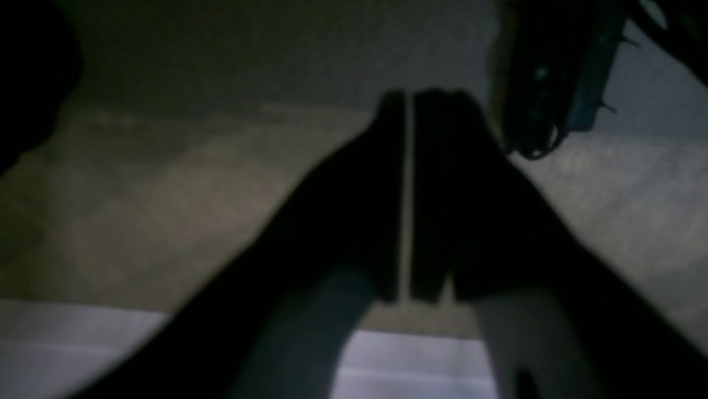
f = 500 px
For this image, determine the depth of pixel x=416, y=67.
0.361 meters
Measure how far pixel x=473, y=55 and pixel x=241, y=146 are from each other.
0.206 meters
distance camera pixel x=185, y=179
0.468 meters
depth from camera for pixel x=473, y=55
0.349 meters
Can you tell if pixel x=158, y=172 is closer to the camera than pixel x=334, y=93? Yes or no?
no
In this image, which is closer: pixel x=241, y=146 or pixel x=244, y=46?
pixel x=244, y=46
